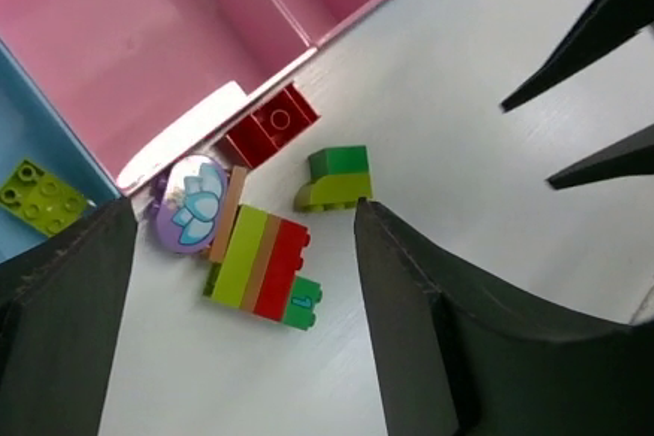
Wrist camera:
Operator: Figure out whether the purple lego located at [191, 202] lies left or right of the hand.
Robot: left
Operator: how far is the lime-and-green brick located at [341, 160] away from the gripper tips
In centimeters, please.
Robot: 26.5 cm
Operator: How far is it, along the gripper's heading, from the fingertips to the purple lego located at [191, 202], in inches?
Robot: 5.0 in
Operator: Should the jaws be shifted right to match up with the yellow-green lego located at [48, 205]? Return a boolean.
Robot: false
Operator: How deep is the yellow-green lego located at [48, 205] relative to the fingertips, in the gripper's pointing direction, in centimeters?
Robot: 11.5 cm
